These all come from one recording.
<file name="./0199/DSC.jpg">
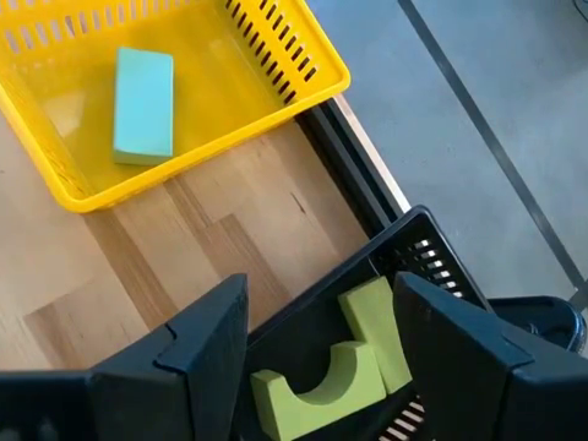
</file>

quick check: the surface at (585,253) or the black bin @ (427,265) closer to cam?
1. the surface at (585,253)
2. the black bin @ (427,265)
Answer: 2. the black bin @ (427,265)
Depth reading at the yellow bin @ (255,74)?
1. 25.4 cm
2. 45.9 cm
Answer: 1. 25.4 cm
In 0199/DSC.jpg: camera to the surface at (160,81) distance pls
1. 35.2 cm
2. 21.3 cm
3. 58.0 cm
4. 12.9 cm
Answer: 2. 21.3 cm
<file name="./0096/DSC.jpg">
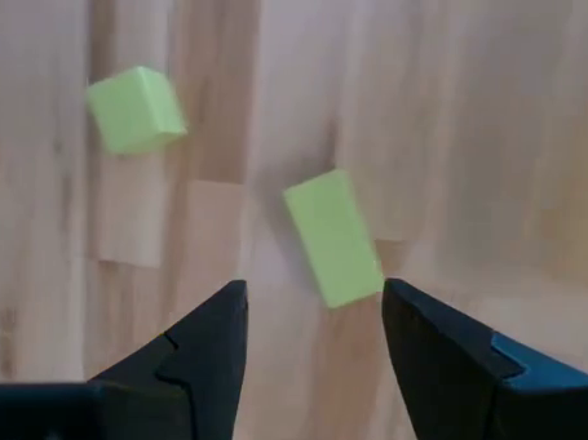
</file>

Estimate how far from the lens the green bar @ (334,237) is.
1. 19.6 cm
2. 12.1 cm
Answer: 1. 19.6 cm
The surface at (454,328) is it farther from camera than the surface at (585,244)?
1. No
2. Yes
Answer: 1. No
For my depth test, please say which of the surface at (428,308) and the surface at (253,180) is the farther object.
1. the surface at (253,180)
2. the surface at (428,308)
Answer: 1. the surface at (253,180)
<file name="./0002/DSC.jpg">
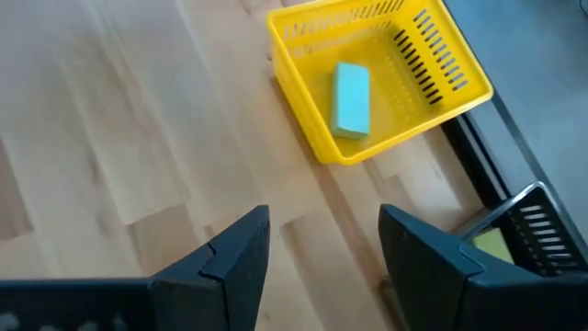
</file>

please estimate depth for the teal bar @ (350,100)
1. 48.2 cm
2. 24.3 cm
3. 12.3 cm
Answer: 2. 24.3 cm
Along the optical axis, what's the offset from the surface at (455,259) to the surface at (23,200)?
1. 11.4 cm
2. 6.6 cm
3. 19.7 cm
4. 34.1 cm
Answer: 1. 11.4 cm
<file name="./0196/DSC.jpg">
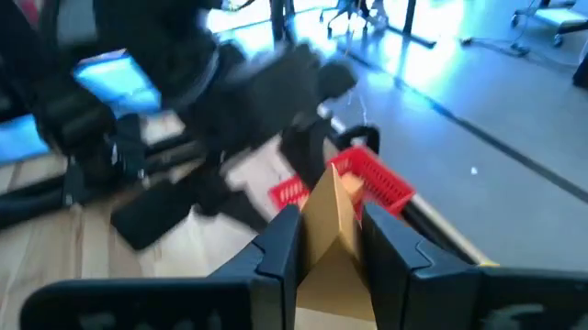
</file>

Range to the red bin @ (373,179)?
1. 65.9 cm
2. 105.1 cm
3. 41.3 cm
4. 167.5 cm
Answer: 3. 41.3 cm
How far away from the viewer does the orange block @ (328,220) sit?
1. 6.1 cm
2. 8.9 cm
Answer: 2. 8.9 cm
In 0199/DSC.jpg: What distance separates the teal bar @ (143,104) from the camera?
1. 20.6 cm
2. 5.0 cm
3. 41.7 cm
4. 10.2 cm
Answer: 1. 20.6 cm
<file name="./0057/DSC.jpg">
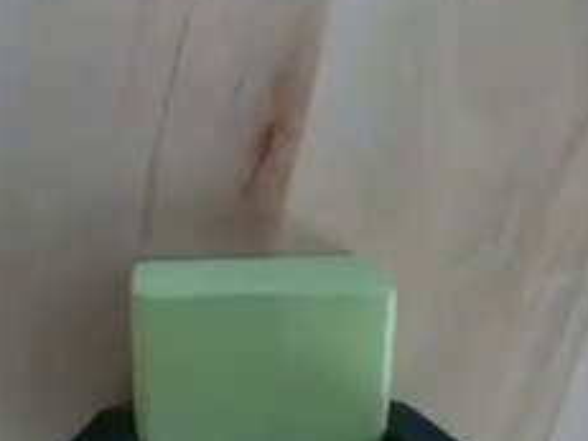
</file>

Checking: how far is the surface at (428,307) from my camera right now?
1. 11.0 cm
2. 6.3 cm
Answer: 1. 11.0 cm
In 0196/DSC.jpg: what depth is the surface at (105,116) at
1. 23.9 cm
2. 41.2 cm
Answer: 2. 41.2 cm
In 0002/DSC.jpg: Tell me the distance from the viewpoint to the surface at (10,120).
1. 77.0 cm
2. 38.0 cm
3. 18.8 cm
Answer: 3. 18.8 cm
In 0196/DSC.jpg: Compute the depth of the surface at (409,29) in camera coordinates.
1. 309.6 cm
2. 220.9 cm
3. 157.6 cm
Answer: 1. 309.6 cm
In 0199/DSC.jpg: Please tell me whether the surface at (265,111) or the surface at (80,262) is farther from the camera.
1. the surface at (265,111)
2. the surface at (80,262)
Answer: 1. the surface at (265,111)
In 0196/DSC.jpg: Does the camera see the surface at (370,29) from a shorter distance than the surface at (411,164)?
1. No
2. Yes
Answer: 1. No
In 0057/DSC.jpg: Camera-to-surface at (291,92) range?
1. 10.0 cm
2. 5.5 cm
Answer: 1. 10.0 cm
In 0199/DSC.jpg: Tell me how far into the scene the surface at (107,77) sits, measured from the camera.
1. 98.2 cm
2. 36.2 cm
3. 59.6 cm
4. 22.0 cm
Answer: 4. 22.0 cm
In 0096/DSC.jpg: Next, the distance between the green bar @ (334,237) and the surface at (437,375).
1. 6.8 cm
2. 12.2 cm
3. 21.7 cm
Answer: 2. 12.2 cm
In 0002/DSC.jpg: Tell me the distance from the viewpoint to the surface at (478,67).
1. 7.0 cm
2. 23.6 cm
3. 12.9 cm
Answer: 2. 23.6 cm
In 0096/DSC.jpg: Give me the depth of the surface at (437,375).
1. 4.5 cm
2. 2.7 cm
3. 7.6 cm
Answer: 3. 7.6 cm
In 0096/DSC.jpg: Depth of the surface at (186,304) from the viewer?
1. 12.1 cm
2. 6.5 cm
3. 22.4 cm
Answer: 3. 22.4 cm
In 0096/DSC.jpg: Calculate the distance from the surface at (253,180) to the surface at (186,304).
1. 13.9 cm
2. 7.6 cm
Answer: 2. 7.6 cm
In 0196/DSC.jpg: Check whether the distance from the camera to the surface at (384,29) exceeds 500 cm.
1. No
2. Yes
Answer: 1. No
